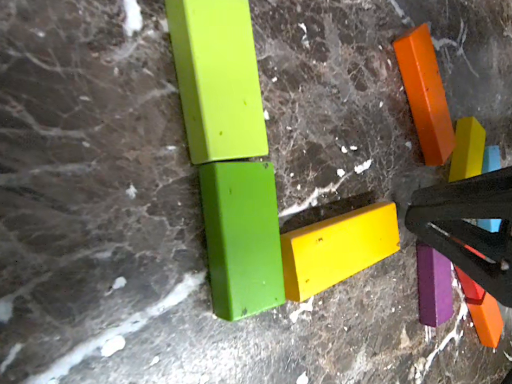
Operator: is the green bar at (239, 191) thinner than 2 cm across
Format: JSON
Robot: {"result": false}
